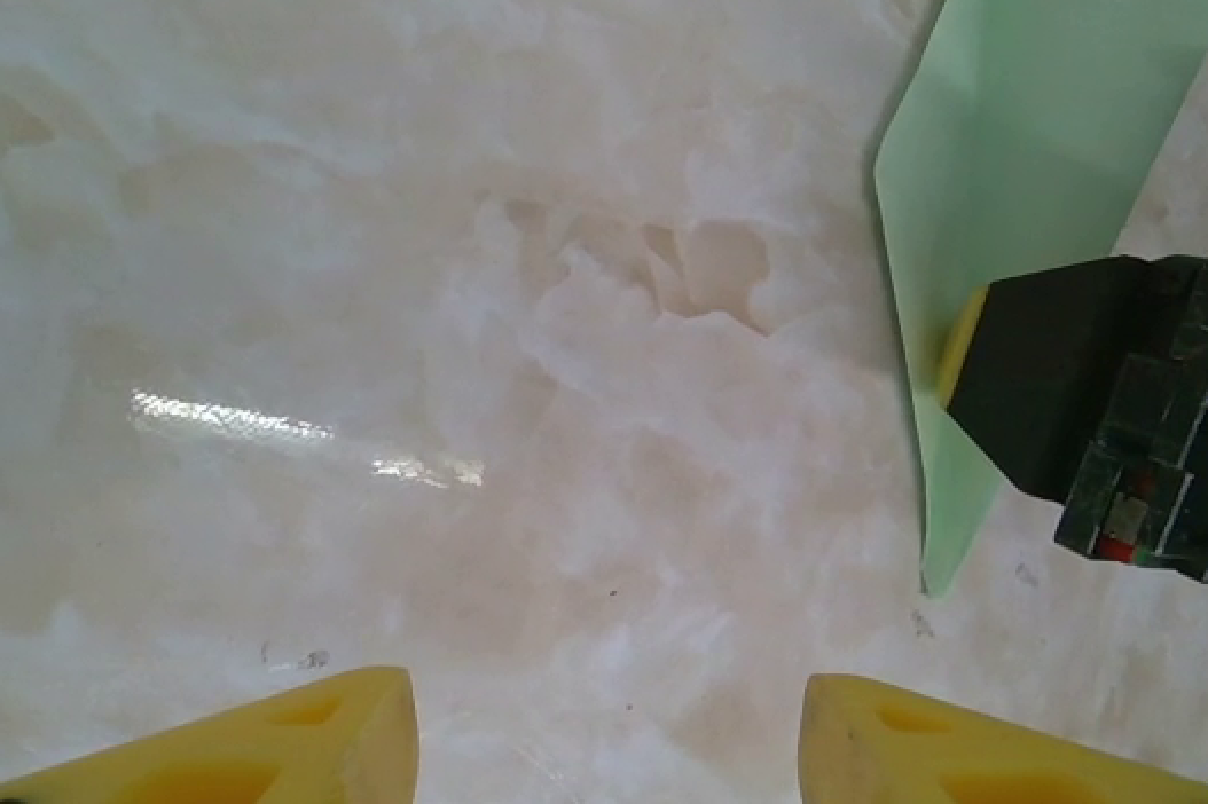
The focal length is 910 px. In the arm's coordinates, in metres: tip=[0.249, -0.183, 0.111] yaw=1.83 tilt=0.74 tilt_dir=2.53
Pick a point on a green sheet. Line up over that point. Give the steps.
Green sheet: at (1064, 51)
Going straight down, the gripper lands at: (316, 555)
Gap right in the picture ≈ 0.235 m
Gap up in the picture ≈ 0.142 m
Picture right, in the arm's axes = (cos(yaw), sin(yaw)) = (cos(1.83), sin(1.83)) = (-0.256, 0.967)
Picture up, in the arm's axes = (-sin(yaw), cos(yaw)) = (-0.967, -0.256)
Move = gap right * picture right + gap up * picture up = 0.235 * (-0.256, 0.967) + 0.142 * (-0.967, -0.256) = (-0.197, 0.191) m
Goal = tip + move = (0.249, -0.183) + (-0.197, 0.191) = (0.052, 0.008) m
Distance to move = sqrt((-0.197)^2 + 0.191^2) = 0.274 m
Lined up before the move (within 0.02 m)? 0.274 >= 0.02, so no
